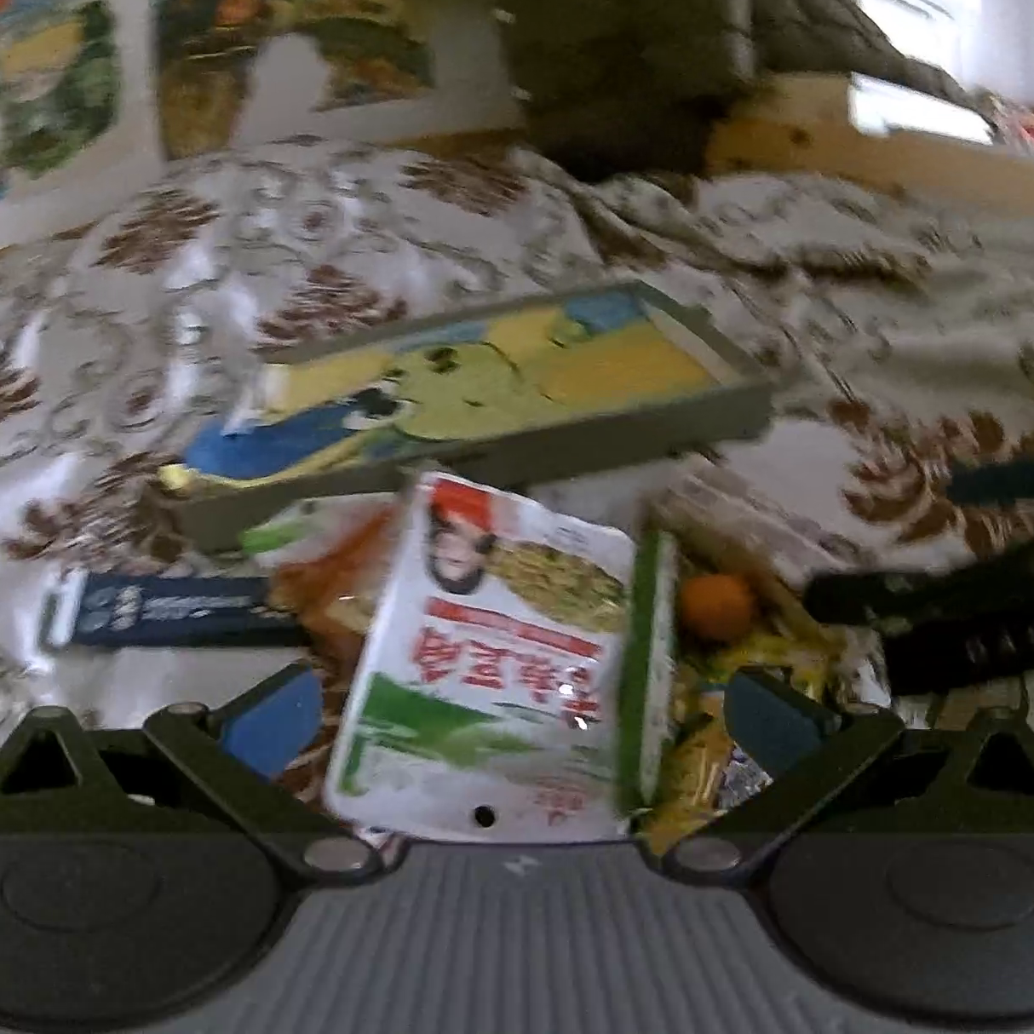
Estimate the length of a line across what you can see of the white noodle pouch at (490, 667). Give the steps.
Real size ~ 9.1 cm
Edges: (367, 641), (618, 695)
Size in the image = sqrt((618 - 367)**2 + (695 - 641)**2) = 257 px
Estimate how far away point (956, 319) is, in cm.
36.2
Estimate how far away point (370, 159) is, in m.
0.711
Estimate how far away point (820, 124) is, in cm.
55.1
